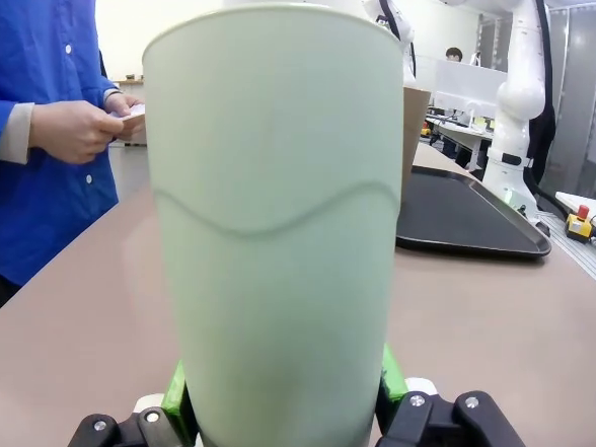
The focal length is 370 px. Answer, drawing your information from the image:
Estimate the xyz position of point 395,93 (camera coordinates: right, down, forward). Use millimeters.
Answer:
(21, -29, 75)

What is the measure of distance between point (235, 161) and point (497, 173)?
3.246ft

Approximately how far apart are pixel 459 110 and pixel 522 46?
6.080 ft

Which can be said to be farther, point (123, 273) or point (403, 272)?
point (403, 272)

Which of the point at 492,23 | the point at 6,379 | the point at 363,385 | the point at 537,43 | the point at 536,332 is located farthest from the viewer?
the point at 492,23

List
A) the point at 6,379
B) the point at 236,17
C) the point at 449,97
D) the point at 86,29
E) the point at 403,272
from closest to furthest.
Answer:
the point at 236,17 → the point at 6,379 → the point at 403,272 → the point at 86,29 → the point at 449,97

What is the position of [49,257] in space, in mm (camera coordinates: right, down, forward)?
(-360, 48, 446)

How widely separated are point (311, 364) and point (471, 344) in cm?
21.1

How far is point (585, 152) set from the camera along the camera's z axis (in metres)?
2.896

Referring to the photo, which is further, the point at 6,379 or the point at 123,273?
the point at 123,273

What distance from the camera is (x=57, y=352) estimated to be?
7.24 inches

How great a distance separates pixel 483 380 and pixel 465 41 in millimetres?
5996

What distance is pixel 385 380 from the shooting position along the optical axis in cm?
10.5

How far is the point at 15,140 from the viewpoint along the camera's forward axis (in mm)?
347

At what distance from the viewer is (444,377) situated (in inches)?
8.13

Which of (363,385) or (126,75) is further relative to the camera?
(126,75)

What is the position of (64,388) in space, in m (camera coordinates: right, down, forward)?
(-0.131, 0.092, 0.161)

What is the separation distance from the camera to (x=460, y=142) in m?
2.458

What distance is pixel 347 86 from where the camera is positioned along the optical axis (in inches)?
2.53

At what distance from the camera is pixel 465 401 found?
8.6 cm

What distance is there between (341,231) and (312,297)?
14 millimetres

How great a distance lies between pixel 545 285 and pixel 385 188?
358mm

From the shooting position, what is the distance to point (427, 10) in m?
4.519
